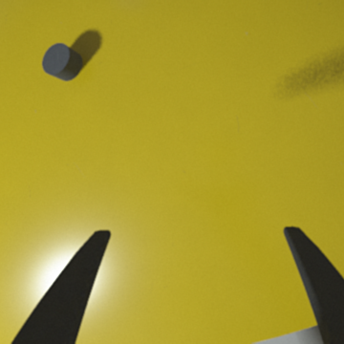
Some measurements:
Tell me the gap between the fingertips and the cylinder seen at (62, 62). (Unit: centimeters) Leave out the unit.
20.6
